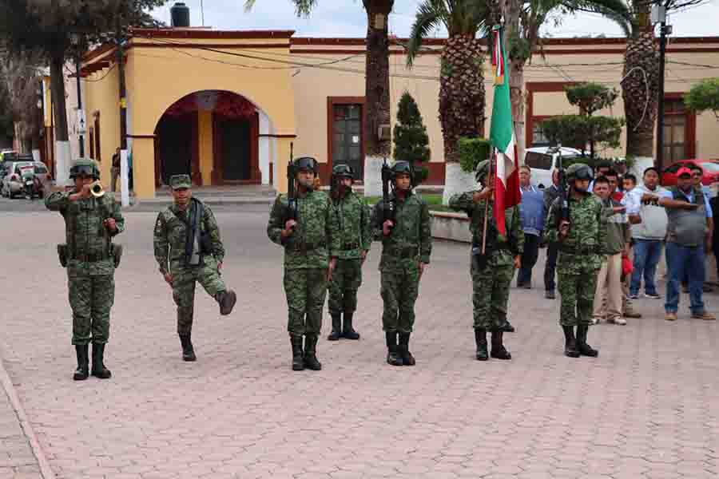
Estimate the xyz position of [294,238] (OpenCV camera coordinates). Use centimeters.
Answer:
(-54, -1, 942)

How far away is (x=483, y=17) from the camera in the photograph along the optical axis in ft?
78.3

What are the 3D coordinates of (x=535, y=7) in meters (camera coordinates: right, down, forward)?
(3.40, -4.48, 21.78)

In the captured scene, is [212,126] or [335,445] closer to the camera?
[335,445]

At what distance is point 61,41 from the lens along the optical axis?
4225 centimetres

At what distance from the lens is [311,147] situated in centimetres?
4009

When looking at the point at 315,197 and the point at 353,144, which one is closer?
the point at 315,197

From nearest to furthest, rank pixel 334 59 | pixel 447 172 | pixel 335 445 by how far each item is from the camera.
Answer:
pixel 335 445
pixel 447 172
pixel 334 59

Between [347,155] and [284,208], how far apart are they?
31226 millimetres

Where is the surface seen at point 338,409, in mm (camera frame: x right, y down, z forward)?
(-150, 1212, 8016)

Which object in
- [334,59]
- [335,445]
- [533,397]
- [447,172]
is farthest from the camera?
[334,59]

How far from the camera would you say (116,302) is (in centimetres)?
1371

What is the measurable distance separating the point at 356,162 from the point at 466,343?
30183 millimetres

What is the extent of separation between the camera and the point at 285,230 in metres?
9.40

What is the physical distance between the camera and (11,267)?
690 inches

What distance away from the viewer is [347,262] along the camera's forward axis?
10977 mm

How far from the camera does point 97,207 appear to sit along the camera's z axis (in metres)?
9.18

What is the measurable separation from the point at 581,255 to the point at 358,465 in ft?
13.5

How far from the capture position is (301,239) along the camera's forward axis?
9.41m

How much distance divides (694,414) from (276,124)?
1173 inches

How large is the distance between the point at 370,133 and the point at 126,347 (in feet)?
54.2

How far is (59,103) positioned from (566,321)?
1379 inches

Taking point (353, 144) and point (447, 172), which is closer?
point (447, 172)
